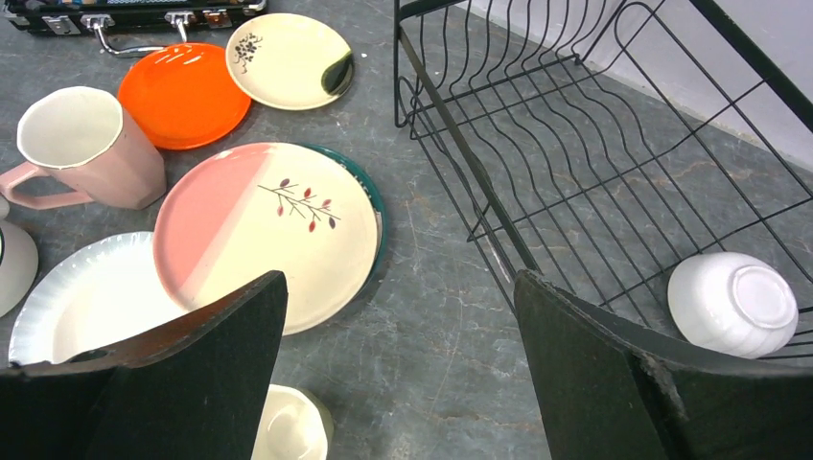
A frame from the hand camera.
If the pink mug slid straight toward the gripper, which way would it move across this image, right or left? right
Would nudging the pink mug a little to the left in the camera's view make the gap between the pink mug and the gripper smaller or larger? larger
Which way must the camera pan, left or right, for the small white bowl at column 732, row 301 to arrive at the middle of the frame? right
